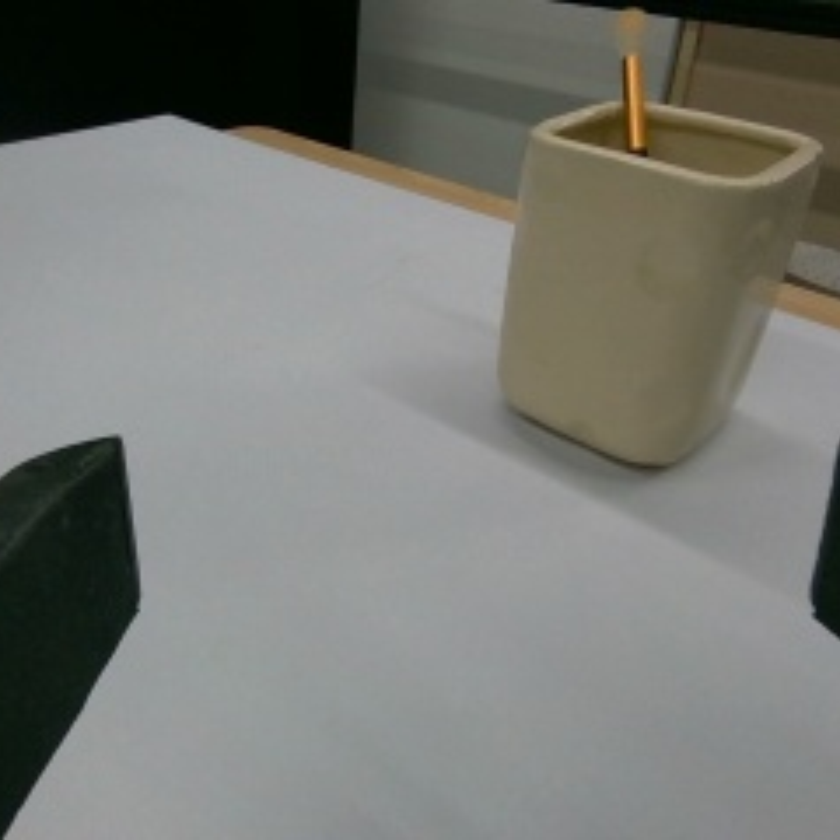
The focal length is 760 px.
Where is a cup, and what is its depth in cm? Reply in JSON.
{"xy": [652, 236], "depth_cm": 22.8}
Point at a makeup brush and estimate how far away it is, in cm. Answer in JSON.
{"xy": [628, 78], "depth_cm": 28.2}
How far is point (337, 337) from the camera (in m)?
0.348
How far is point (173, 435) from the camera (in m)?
0.280
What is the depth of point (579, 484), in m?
0.267
